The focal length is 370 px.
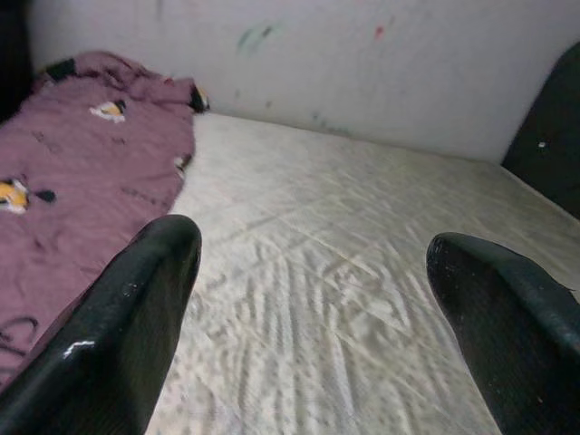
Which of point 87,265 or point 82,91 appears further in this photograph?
point 82,91

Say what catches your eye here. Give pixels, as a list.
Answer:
- white wall (362,64)

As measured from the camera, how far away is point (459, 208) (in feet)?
3.560

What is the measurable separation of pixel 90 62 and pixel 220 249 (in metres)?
0.859

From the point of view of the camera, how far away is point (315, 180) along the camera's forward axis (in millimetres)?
1014

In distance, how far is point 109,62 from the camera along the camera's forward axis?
1148mm

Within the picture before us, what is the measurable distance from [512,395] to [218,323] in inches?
19.72

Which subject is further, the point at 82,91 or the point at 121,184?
the point at 82,91

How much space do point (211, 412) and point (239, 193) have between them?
20.68 inches

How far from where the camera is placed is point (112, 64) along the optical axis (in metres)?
1.150

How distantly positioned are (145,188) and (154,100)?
504 millimetres

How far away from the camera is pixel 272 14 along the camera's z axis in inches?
47.16

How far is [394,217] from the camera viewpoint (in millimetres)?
934

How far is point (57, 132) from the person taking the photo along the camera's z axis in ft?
2.797

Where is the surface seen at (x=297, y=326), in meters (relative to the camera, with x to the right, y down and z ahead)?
(0.008, 0.168, 0.559)

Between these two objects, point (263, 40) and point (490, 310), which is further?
point (263, 40)

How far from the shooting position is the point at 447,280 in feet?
0.306

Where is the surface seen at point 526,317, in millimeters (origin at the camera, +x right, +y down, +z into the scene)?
(42, 18, 65)
